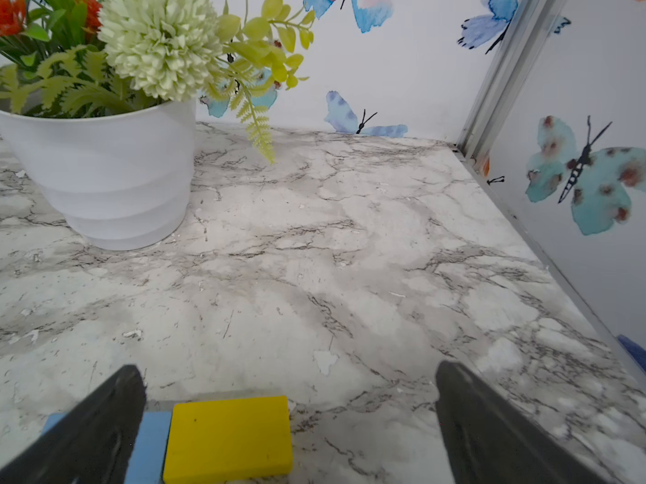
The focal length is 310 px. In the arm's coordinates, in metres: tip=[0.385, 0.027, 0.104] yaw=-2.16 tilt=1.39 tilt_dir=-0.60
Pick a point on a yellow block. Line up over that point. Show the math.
Yellow block: at (227, 439)
Where the gripper would land: (270, 469)
Offset right in the image ≈ -0.022 m
Offset up in the image ≈ 0.010 m
Image right, in the arm's axes = (cos(yaw), sin(yaw)) = (cos(-2.16), sin(-2.16)) = (-0.556, -0.831)
Image up, in the arm's axes = (-sin(yaw), cos(yaw)) = (0.831, -0.556)
Move = offset right * image right + offset up * image up = -0.022 * (-0.556, -0.831) + 0.010 * (0.831, -0.556) = (0.021, 0.013) m
New position = tip + move = (0.385, 0.027) + (0.021, 0.013) = (0.406, 0.040) m
Distance to move = sqrt(0.021^2 + 0.013^2) = 0.025 m
Lined up before moving (within 0.02 m)? 0.025 >= 0.02, so no
